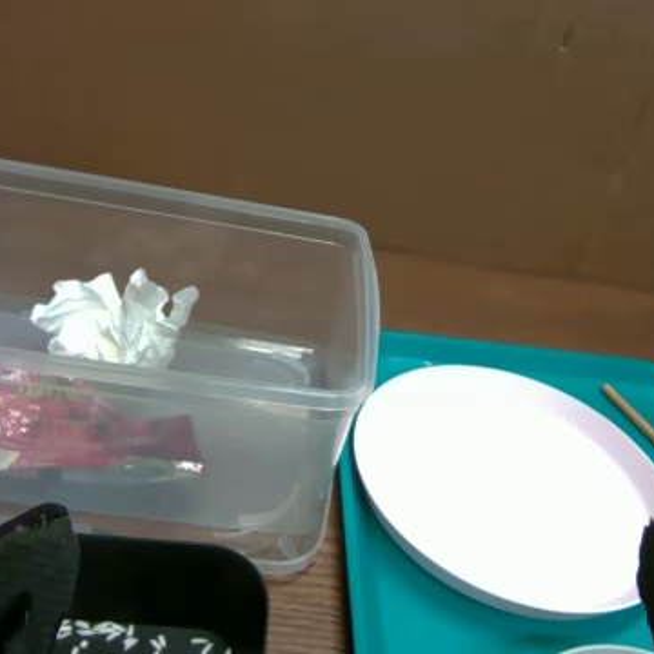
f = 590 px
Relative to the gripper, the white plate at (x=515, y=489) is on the right.
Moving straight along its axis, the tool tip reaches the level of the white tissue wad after 22.6 cm.
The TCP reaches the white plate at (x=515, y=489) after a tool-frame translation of 8.9 cm right, 16.0 cm down and 19.4 cm forward.
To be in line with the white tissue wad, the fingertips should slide 14.0 cm left.
